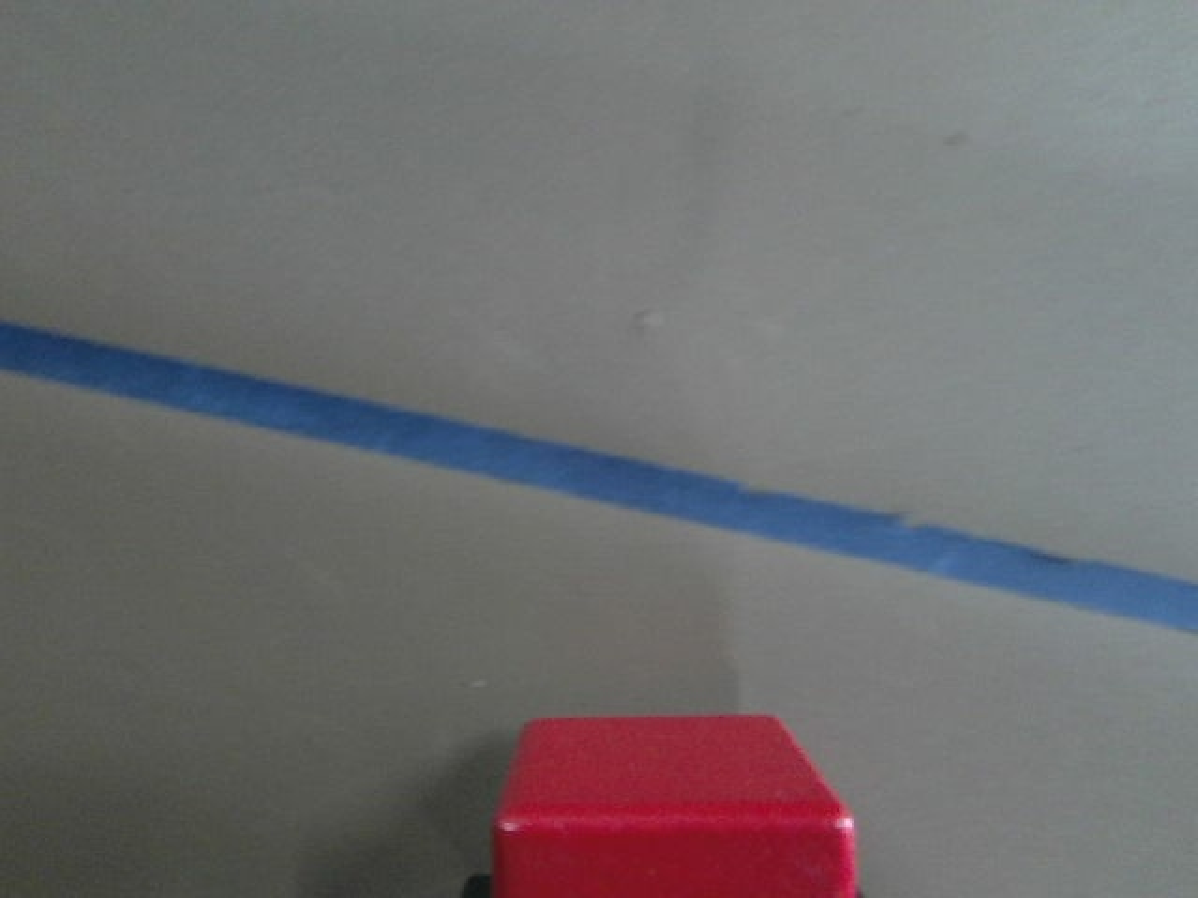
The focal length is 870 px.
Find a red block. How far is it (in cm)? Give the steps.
Location: (622, 805)
Endpoints: (500, 806), (843, 806)
Apparent size = 843 - 500 = 343 px
Physical size ≈ 4.6 cm
Depth = focal length × physical size / apparent size = 870 × 4.6 / 343 = 11.7 cm
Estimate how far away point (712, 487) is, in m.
0.175
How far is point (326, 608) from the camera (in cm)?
17.5
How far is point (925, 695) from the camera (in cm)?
17.4
